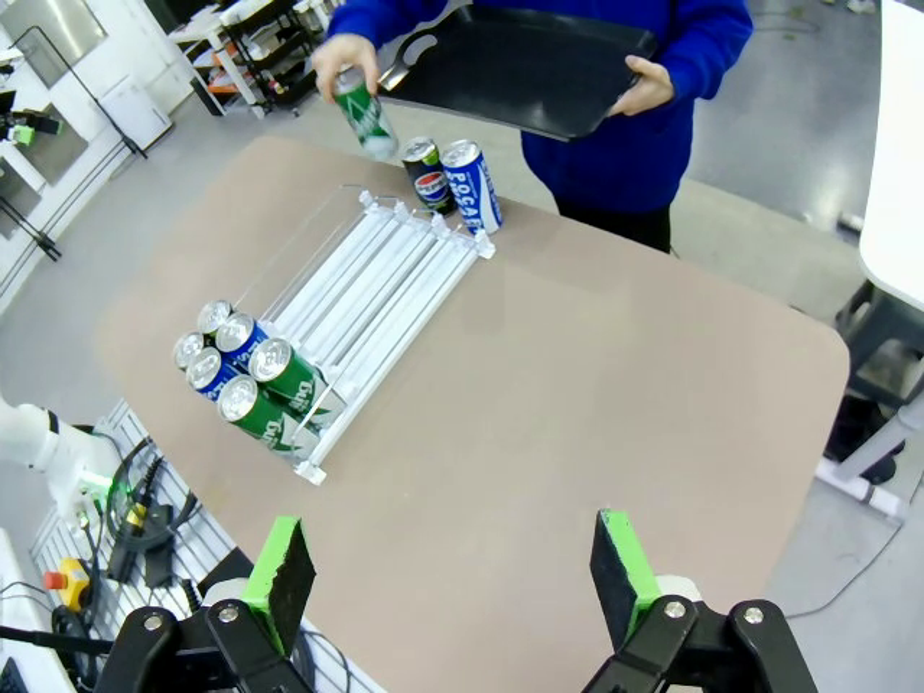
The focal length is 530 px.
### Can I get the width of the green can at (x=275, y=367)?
4.8 centimetres.

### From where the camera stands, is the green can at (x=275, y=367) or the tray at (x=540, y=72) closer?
The green can.

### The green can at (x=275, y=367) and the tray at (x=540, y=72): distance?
49.7 centimetres.

